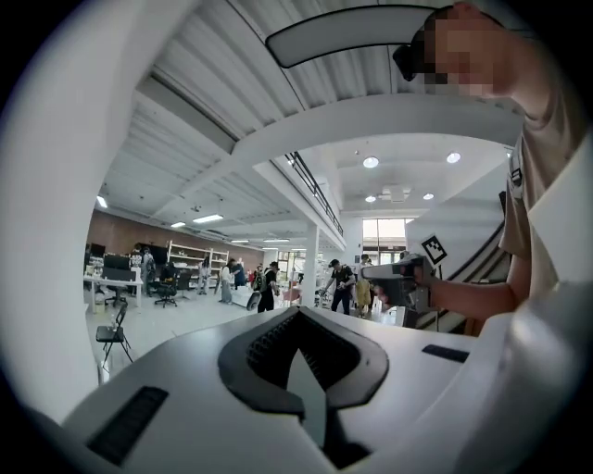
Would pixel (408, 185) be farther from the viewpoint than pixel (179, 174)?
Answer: Yep
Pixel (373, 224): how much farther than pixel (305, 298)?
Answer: 15.1 feet
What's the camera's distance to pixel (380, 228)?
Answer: 25.1 feet
